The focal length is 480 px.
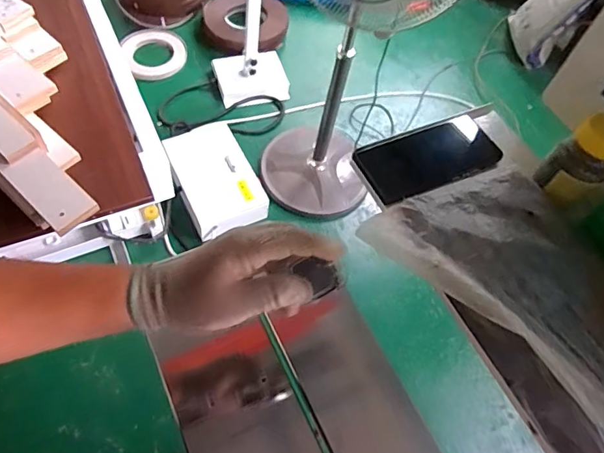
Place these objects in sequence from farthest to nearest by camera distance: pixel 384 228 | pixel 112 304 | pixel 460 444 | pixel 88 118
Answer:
pixel 460 444 → pixel 88 118 → pixel 384 228 → pixel 112 304

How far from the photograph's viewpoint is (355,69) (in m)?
2.066

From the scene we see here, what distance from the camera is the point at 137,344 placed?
146.1 centimetres

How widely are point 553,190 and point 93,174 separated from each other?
761 mm

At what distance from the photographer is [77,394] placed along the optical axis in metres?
1.374

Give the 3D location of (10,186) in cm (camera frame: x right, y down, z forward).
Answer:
(-49.5, -6.8, 77.2)

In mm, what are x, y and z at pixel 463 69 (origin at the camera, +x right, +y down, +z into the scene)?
(742, -731, 2259)

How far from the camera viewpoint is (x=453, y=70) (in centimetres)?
223.7

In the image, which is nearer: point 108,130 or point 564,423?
point 564,423

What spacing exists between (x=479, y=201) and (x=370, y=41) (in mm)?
1669

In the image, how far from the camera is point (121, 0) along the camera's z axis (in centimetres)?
196.3

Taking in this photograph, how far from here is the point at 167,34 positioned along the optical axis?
2035 mm

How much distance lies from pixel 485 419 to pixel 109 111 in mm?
1383

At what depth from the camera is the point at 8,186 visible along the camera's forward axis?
77.3 cm

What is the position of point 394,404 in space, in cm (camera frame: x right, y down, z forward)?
(11.1, 21.7, 59.8)

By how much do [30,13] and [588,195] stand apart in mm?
1023

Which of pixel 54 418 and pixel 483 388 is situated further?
pixel 483 388

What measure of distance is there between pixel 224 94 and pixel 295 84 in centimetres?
33.7

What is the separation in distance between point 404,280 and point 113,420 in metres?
1.031

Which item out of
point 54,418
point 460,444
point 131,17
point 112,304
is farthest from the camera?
point 131,17

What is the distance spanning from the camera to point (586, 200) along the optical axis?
524 mm

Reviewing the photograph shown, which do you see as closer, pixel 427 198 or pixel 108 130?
pixel 427 198

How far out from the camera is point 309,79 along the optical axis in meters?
2.092
